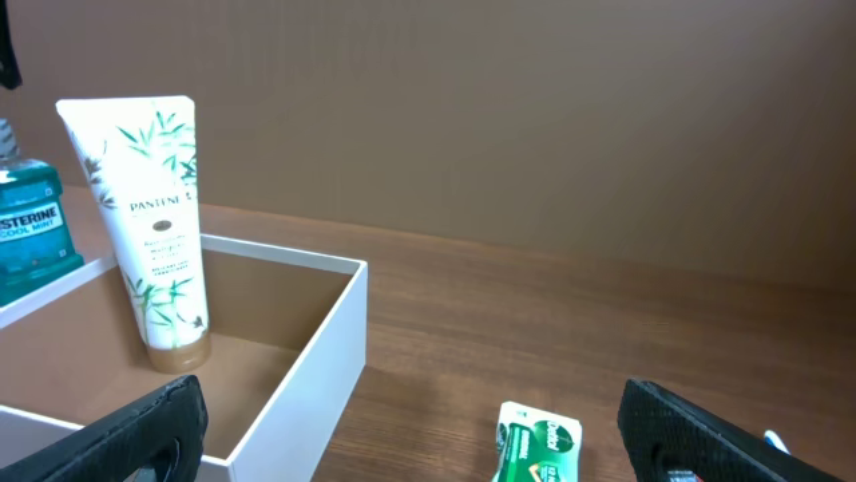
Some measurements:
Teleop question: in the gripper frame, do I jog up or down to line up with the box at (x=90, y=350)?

down

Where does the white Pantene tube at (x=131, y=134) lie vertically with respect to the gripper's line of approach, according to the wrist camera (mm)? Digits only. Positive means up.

17

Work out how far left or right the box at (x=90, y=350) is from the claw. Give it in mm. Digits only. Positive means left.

240

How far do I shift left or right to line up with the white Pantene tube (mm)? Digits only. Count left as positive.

192

